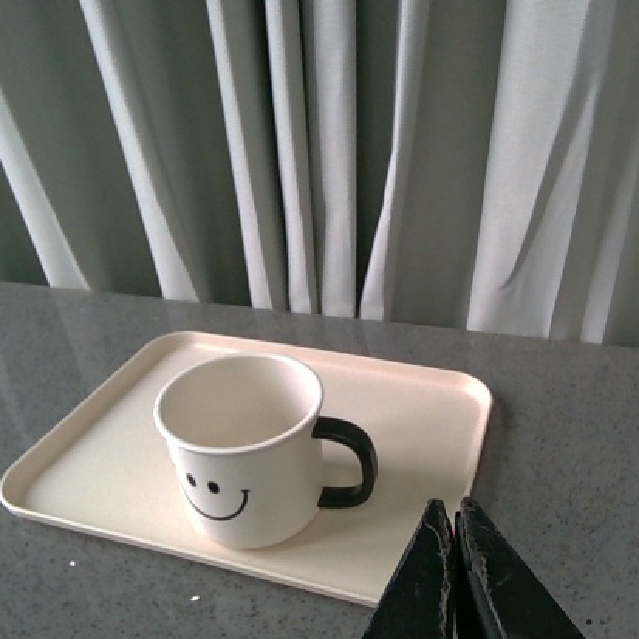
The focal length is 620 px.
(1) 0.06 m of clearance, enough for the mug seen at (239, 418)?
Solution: No
